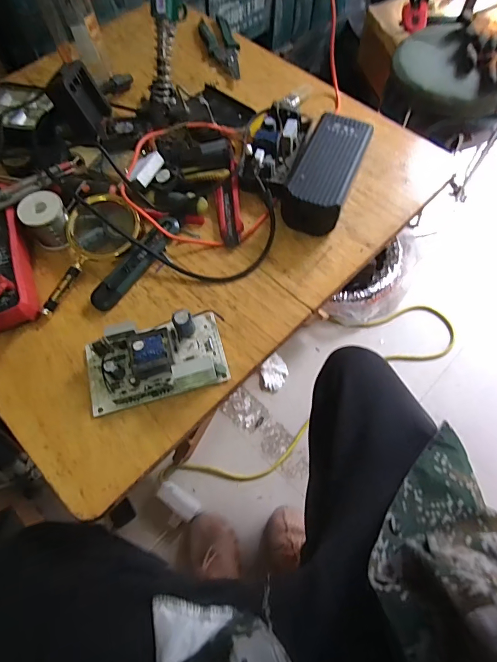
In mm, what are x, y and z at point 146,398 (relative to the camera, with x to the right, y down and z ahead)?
(-108, 72, 409)

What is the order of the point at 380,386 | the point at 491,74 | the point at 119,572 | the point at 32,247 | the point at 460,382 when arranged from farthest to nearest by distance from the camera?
1. the point at 460,382
2. the point at 491,74
3. the point at 380,386
4. the point at 32,247
5. the point at 119,572

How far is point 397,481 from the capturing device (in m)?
0.448

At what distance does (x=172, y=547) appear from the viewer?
2.787 feet

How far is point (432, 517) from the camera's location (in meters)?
0.434

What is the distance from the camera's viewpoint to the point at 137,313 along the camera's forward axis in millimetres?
464

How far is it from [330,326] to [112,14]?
2.646ft

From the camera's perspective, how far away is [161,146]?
1.706 ft

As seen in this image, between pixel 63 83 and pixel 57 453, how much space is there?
17.82 inches

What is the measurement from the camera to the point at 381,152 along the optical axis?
56.2 cm

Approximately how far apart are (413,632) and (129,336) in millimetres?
363

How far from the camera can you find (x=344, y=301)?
0.991 metres

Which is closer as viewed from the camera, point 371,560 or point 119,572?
point 371,560

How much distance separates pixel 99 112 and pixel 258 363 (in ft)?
1.426

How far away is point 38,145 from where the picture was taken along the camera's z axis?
511mm

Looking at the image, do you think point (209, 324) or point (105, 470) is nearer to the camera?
point (105, 470)

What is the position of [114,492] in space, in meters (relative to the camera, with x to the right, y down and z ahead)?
(-0.131, 0.158, 0.379)

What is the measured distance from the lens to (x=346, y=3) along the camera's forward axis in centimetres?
116.9

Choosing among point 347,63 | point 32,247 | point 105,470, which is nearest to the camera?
point 105,470

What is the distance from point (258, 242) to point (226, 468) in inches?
23.13

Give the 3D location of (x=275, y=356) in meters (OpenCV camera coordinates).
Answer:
(0.070, 0.067, 0.997)

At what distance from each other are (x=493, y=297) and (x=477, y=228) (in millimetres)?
241

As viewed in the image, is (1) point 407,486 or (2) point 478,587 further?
(1) point 407,486
